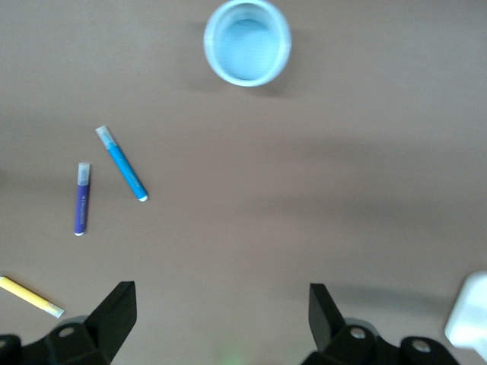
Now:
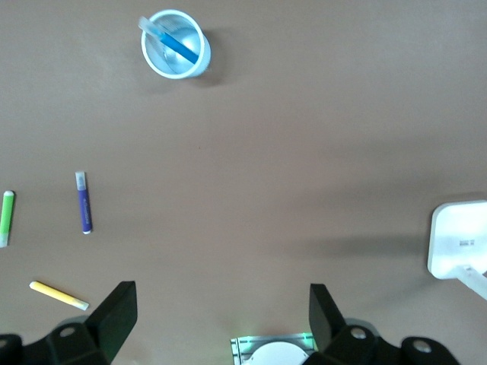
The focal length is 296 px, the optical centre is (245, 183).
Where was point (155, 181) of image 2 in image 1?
[174, 191]
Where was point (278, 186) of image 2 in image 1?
[314, 223]
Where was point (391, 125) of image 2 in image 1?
[453, 181]
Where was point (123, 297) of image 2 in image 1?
on the gripper
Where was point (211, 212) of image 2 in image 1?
[230, 237]
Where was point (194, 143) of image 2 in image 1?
[230, 157]
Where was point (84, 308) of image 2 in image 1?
[58, 315]
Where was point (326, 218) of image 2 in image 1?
[355, 265]
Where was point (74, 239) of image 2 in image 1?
[62, 239]
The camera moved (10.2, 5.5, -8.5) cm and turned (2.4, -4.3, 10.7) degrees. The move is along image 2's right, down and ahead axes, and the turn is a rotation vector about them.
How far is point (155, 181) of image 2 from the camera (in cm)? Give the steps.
In image 1: (174, 191)
Lens distortion: small
Corrected for the turn = (174, 191) rotated by (-2.4, 4.3, -10.7) degrees = (201, 214)
Shift in x = 201 - 155 = 46 px
Pixels from centre = 201 - 245 = -44 px
Depth = (focal length · move right - pixels from centre · move ahead) / shift = (296 · 10.2 - (-44) · (-8.5)) / 46 = (3019.2 - 374) / 46 = 2645.2 / 46 = 57.5 cm
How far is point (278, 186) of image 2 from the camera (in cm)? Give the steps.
In image 1: (314, 223)
Lens distortion: small
Corrected for the turn = (314, 223) rotated by (-2.4, 4.3, -10.7) degrees = (346, 221)
Shift in x = 346 - 278 = 68 px
Pixels from centre = 346 - 245 = 101 px
Depth = (focal length · move right - pixels from centre · move ahead) / shift = (296 · 10.2 - 101 · (-8.5)) / 68 = (3019.2 - (-858.5)) / 68 = 3877.7 / 68 = 57.0 cm
